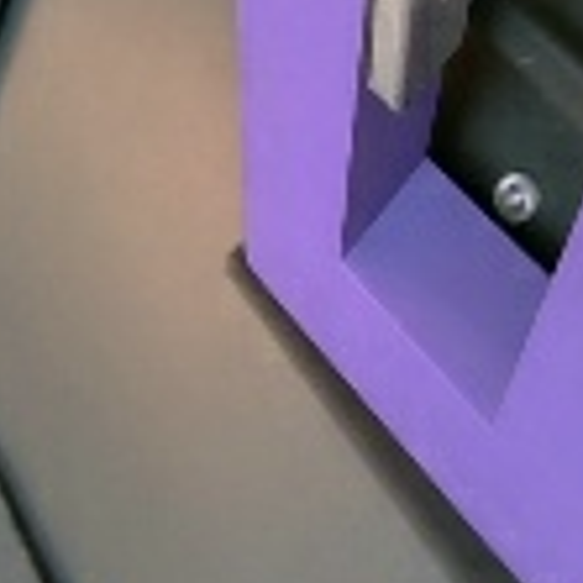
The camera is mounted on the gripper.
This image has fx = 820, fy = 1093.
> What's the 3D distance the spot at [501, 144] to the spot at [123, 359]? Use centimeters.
around 15.2cm
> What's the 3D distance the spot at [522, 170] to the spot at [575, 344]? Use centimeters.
around 8.0cm
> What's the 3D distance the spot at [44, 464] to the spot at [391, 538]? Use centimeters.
around 14.9cm
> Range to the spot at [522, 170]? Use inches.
around 8.0in
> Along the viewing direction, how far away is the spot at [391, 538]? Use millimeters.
around 240mm
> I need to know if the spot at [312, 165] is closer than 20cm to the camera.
yes
